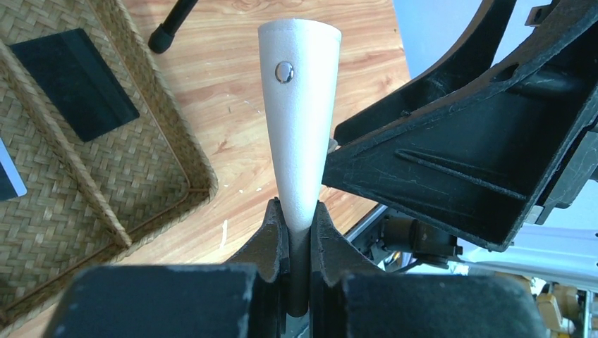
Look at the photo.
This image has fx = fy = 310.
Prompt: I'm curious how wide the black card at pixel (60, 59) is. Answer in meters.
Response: About 0.054 meters.

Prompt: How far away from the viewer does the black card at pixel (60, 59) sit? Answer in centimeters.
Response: I'd estimate 24.9 centimeters.

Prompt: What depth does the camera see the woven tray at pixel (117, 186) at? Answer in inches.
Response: Roughly 10.9 inches.

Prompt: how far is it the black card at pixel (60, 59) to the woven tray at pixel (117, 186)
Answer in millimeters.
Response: I'd say 114 millimeters.

